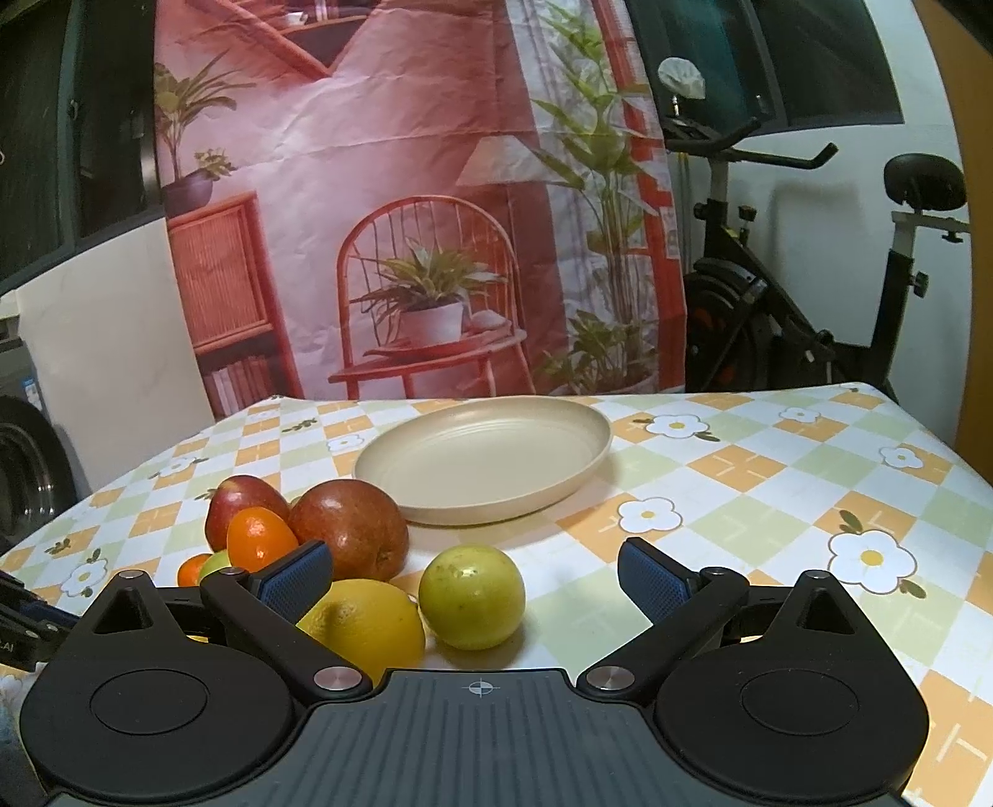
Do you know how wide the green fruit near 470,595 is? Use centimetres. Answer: ~4 centimetres
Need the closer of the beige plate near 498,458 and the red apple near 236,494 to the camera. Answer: The red apple
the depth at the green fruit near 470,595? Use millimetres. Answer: ~179 millimetres
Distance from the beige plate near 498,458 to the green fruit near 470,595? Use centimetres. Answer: ~20 centimetres
